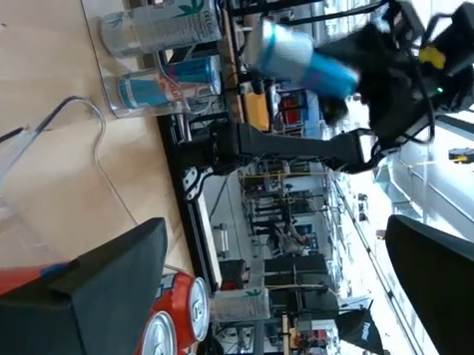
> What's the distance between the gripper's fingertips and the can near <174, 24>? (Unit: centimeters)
Roughly 32 centimeters.
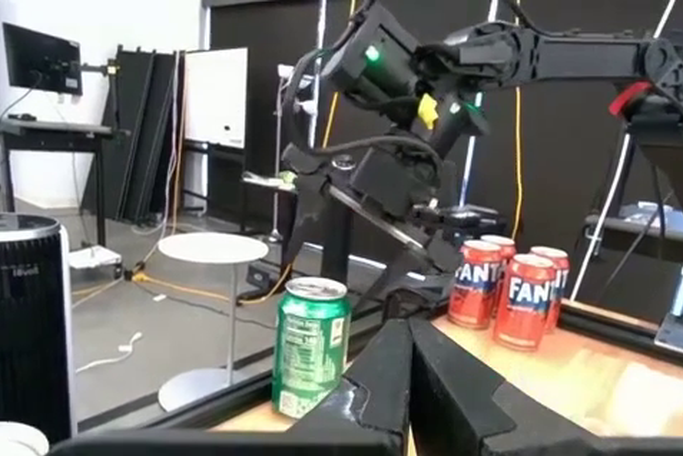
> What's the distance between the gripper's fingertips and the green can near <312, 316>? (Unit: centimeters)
Roughly 29 centimeters.
